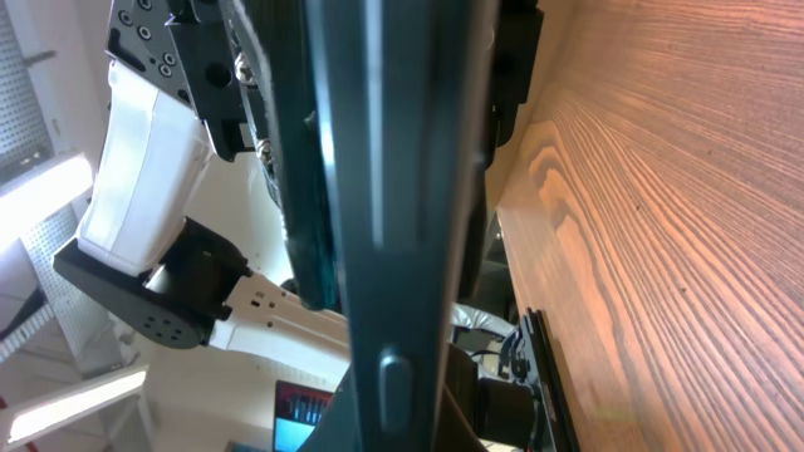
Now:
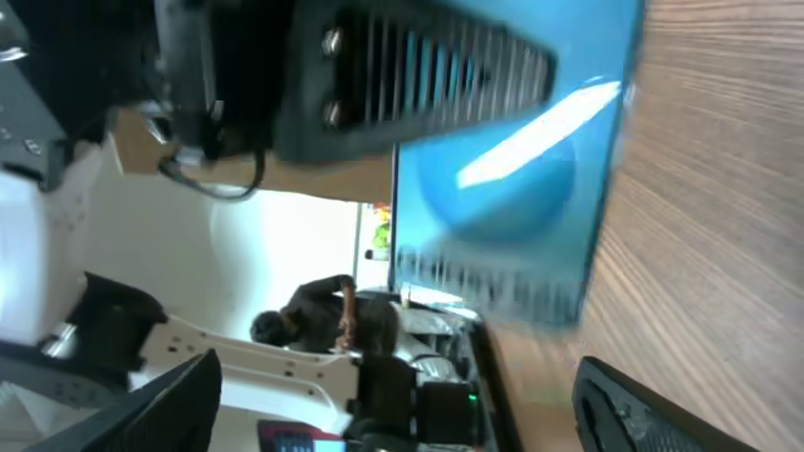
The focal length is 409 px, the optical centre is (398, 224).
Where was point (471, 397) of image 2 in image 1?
[534, 402]
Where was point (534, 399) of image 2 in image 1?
[607, 416]
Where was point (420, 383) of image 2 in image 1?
[479, 378]
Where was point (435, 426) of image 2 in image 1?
[493, 425]
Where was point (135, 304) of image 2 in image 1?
[222, 253]
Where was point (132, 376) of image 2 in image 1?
[218, 323]
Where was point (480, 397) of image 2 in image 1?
[541, 403]
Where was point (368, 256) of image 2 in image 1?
hidden
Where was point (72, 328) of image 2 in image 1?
[165, 272]
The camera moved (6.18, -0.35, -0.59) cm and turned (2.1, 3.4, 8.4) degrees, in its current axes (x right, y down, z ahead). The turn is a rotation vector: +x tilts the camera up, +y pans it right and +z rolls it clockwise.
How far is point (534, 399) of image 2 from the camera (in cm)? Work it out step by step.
In image 1: (607, 416)
Lens distortion: small
With the camera's turn undone = (607, 416) rotated by (-2.1, -3.4, -8.4) degrees = (607, 398)
Parallax in x = 607 − 534 = 73 px
Pixels from centre = 607 − 398 = 209 px
Depth = (focal length × move right − pixels from centre × move ahead) / parallax = (409 × 6.18 − 209 × (-0.59)) / 73 = (2527.62 − (-123.31)) / 73 = 2650.93 / 73 = 36.3 cm
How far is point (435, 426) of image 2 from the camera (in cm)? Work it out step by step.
In image 1: (493, 425)
Lens distortion: small
With the camera's turn undone = (493, 425) rotated by (-2.1, -3.4, -8.4) degrees = (499, 426)
Parallax in x = 499 − 435 = 64 px
Pixels from centre = 499 − 398 = 101 px
Depth = (focal length × move right − pixels from centre × move ahead) / parallax = (409 × 6.18 − 101 × (-0.59)) / 64 = (2527.62 − (-59.59)) / 64 = 2587.21 / 64 = 40.4 cm
